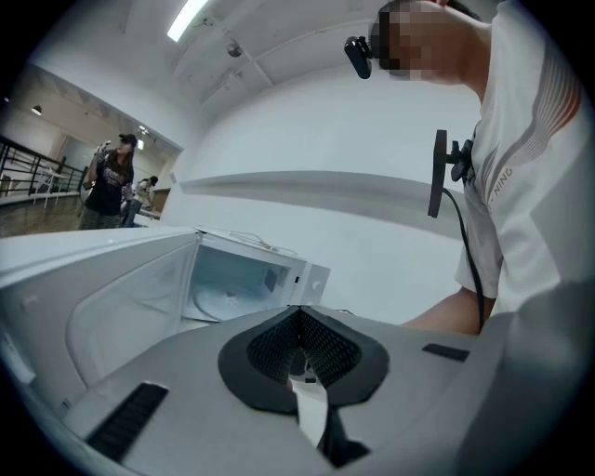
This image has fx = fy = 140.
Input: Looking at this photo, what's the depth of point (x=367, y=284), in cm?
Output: 64.0 cm.
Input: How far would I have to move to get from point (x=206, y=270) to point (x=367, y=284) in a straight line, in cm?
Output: 74.0 cm.
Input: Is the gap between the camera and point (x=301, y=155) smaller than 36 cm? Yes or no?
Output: No.
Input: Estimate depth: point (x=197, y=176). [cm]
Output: 155.6 cm.
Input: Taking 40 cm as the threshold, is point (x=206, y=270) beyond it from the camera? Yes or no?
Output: Yes.
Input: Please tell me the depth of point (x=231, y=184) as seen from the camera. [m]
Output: 1.349 m.
